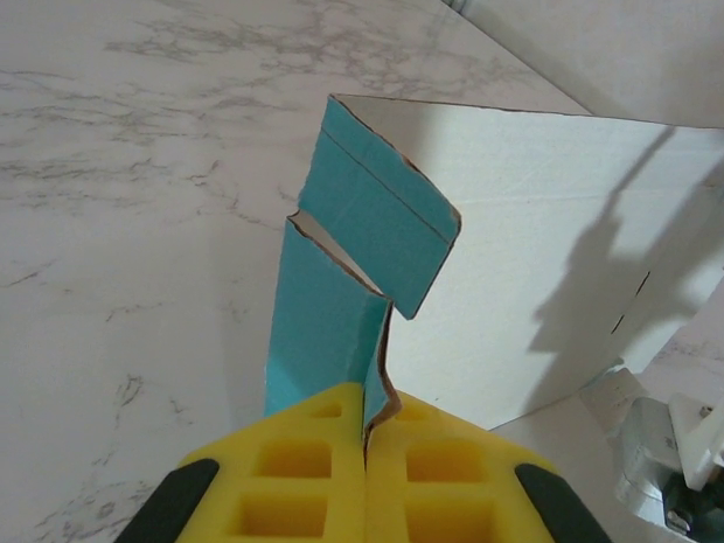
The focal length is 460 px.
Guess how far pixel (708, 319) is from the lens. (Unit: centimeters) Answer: 37.0 centimeters.
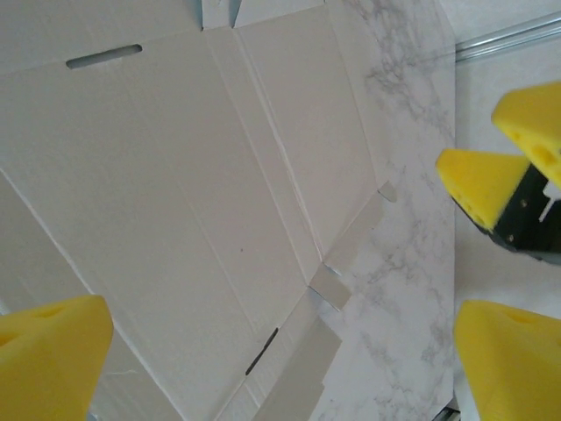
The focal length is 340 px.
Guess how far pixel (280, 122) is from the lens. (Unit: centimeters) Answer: 25.6 centimeters.
